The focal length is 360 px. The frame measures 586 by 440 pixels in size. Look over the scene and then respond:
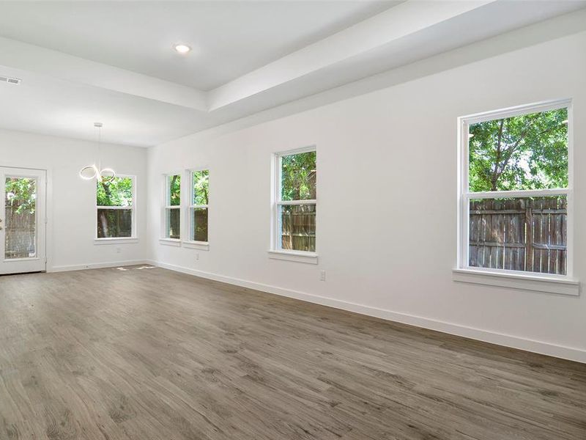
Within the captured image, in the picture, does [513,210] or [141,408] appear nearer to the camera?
[141,408]

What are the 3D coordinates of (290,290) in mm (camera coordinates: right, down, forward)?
(-42, 1001, 5124)

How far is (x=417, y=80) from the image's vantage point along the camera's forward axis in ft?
12.6

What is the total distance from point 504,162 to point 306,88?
242 cm

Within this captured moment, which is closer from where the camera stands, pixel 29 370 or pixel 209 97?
pixel 29 370

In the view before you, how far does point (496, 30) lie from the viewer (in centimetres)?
322

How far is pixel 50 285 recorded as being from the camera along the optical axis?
5.74m

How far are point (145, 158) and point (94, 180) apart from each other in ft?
4.26

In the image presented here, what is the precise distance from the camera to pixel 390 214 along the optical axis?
4049 millimetres

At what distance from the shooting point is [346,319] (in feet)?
13.3

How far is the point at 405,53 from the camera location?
3648 mm

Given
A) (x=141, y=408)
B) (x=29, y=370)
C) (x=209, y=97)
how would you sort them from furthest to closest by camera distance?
1. (x=209, y=97)
2. (x=29, y=370)
3. (x=141, y=408)

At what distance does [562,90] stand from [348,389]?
292 centimetres

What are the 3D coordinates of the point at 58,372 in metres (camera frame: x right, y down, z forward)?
(-1.71, 1.11, 2.53)

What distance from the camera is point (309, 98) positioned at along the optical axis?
491cm

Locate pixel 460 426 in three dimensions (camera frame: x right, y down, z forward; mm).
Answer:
(915, 1131, 2002)

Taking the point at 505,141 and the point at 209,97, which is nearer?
the point at 505,141

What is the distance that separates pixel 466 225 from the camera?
142 inches

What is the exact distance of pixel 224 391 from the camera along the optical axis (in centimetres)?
233

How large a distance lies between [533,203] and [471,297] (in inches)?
39.6

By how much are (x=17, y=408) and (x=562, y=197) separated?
167 inches

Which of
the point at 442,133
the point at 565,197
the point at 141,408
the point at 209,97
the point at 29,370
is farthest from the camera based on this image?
the point at 209,97

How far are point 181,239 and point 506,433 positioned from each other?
6.43m
